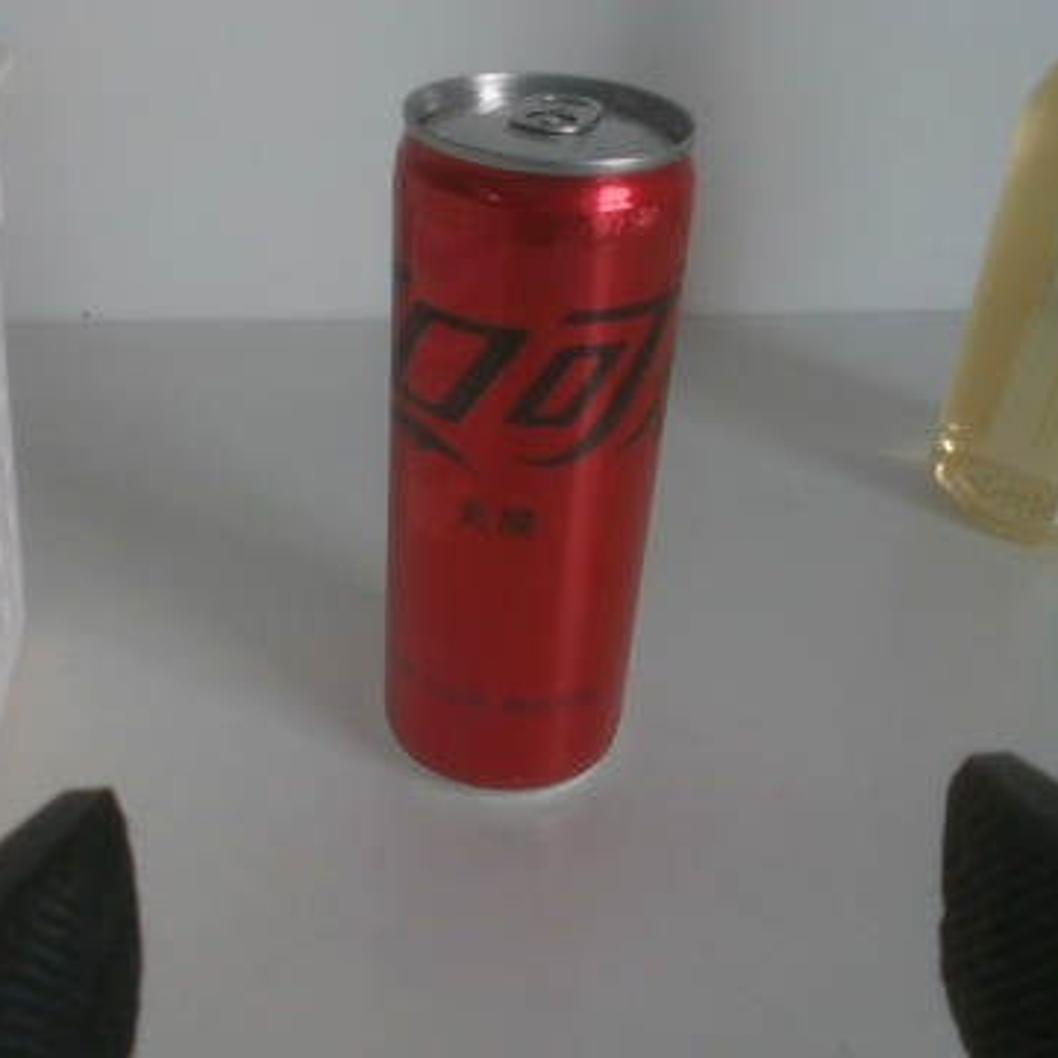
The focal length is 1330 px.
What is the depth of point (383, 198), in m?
0.528
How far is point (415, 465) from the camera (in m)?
0.266
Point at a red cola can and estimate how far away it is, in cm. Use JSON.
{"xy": [545, 163], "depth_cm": 22.1}
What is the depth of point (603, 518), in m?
0.266
